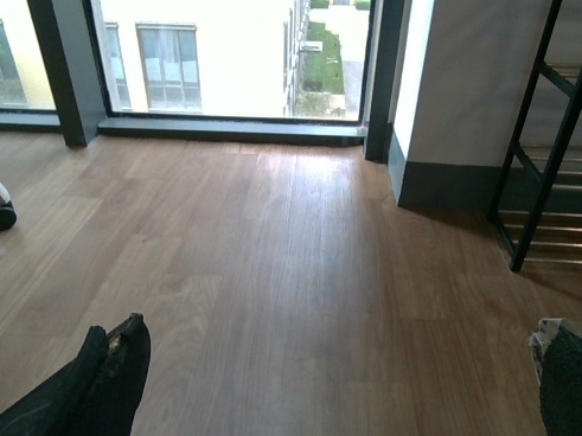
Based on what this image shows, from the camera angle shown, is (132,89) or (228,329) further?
(132,89)

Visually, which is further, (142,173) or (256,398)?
(142,173)

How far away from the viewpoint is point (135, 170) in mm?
1277

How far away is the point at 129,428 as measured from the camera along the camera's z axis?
8.9 centimetres

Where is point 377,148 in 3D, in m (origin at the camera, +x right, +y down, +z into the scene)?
(0.235, -0.187, 1.287)

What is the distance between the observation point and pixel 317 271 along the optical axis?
89.7 centimetres

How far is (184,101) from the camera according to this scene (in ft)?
4.968

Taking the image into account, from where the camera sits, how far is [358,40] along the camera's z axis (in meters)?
1.366

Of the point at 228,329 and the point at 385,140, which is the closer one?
the point at 228,329

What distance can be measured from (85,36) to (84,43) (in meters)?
0.022

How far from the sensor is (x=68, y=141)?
55.58 inches

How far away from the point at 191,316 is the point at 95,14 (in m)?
1.021

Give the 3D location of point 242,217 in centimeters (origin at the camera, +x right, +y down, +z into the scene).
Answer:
(-10.9, -0.1, 107.0)

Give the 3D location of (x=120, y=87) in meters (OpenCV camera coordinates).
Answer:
(-0.539, -0.413, 1.505)

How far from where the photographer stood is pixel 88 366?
0.078 meters

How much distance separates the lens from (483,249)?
3.160 feet

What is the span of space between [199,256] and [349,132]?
69.4cm

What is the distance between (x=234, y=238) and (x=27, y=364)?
0.440 meters

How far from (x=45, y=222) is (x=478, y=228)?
955 mm

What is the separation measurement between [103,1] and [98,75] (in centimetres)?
20.7

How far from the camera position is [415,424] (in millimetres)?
627

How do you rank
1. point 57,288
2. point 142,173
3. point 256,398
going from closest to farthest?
point 256,398
point 57,288
point 142,173

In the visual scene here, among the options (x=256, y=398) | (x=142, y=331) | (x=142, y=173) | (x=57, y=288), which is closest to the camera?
(x=142, y=331)
